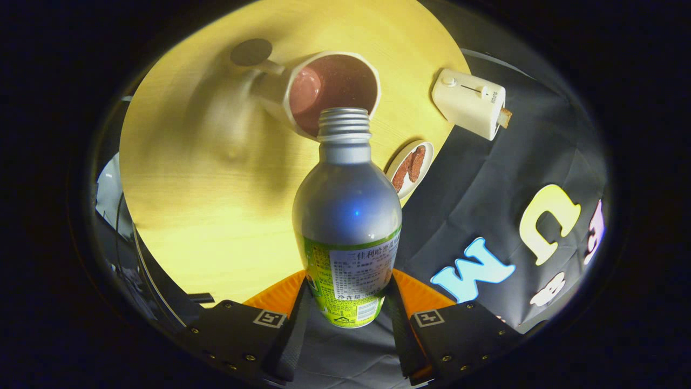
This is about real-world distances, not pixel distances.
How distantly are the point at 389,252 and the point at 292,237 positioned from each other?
0.986 feet

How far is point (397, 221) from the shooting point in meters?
0.091

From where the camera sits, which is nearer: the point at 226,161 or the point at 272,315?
the point at 272,315

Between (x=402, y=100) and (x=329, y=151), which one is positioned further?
(x=402, y=100)

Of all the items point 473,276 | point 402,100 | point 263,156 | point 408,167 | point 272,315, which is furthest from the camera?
point 473,276

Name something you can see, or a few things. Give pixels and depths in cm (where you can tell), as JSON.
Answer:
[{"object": "silver bottle", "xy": [346, 210], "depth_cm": 7.7}, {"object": "dark round coaster", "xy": [251, 52]}, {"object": "yellow round table", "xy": [216, 189], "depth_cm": 19.3}, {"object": "cream toaster-like box", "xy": [469, 102], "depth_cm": 24.7}, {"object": "white mug", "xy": [324, 91], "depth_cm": 17.3}, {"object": "small white dish", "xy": [410, 167], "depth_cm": 46.0}]

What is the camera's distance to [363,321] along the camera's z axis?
119 mm

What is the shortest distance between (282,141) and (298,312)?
0.740 feet

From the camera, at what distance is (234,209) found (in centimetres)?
23.0

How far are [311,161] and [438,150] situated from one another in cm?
47.8

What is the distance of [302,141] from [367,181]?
195mm

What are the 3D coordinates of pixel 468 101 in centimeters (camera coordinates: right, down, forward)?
(24.8, -24.2, 24.8)

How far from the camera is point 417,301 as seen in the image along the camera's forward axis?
86 mm

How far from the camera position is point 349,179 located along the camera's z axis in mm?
80

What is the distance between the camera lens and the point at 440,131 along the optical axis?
461mm

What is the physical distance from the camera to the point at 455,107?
0.937ft

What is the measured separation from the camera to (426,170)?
526 millimetres

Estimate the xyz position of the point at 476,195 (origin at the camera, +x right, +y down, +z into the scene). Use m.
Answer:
(0.493, -0.028, 0.566)
